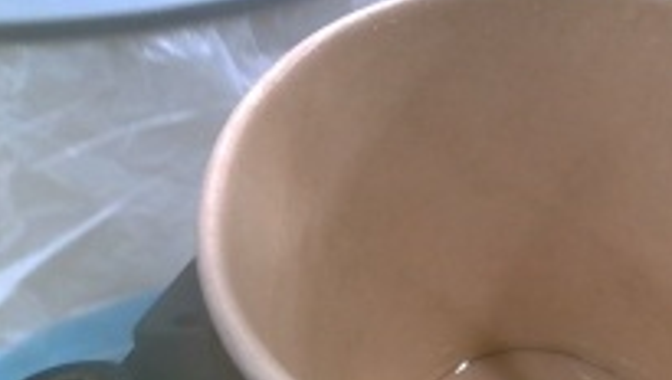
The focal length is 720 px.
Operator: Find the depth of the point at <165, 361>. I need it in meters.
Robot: 0.07 m
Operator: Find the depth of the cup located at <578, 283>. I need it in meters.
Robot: 0.13 m
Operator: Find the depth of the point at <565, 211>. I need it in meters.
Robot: 0.12 m
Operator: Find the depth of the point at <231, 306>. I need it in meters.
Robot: 0.06 m
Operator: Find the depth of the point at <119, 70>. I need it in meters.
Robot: 0.18 m
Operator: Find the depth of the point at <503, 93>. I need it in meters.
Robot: 0.10 m
